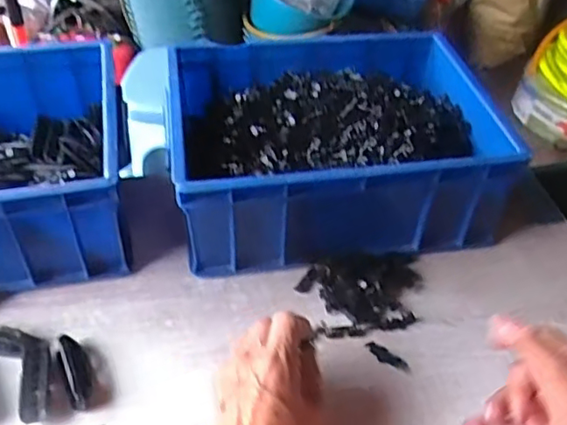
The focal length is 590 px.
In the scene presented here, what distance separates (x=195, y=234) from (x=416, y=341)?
0.231 m

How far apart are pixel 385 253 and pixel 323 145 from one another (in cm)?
13.8

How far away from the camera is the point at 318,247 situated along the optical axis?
1.970ft

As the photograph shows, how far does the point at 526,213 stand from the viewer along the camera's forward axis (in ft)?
2.193

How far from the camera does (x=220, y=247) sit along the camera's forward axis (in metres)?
0.579

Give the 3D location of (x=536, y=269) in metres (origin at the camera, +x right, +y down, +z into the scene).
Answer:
(0.271, 0.061, 0.624)

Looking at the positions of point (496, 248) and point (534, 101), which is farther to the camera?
point (534, 101)

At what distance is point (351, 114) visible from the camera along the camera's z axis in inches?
25.72

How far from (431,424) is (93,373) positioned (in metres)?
0.292

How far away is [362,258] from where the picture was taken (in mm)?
595

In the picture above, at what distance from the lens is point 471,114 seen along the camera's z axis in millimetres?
661

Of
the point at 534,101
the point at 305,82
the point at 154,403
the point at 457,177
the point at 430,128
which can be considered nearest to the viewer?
the point at 154,403

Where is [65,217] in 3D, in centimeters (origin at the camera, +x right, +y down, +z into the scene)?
(-19.4, 0.4, 53.4)

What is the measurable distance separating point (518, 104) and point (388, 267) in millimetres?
2043

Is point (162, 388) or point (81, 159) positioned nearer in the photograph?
point (162, 388)

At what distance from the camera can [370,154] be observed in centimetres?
60.3

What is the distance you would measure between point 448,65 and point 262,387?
480 millimetres

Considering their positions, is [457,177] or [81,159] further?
[81,159]

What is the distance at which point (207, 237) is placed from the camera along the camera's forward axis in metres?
0.566

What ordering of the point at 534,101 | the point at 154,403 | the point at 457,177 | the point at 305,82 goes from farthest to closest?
the point at 534,101, the point at 305,82, the point at 457,177, the point at 154,403

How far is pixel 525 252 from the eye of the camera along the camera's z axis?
25.21 inches

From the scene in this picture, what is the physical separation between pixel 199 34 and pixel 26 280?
119.9 centimetres

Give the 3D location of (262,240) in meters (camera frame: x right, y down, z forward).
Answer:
(-0.021, 0.028, 0.580)
